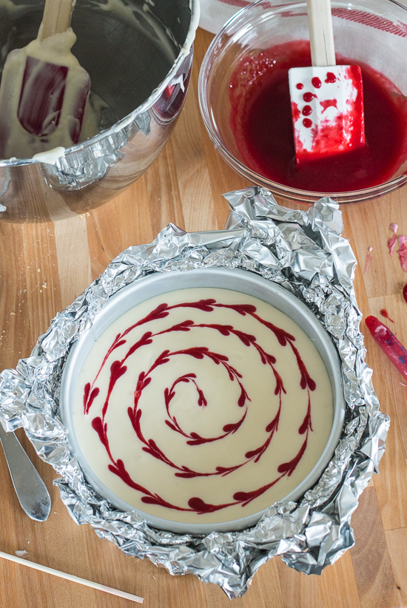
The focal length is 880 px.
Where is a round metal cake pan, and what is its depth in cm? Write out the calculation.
Location: (184, 282)
Edge pixels: (60, 393), (335, 349)
Size in the image = √((335 - 60)² + (393 - 349)²) = 278 px
Physical size ≈ 23.3 cm
Distance from the camera = focal length · physical size / size in the image = 880 · 23.3 / 278 = 73.8 cm
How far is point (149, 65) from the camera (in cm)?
79.8
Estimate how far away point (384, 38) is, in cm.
84.1
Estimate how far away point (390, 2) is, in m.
0.83
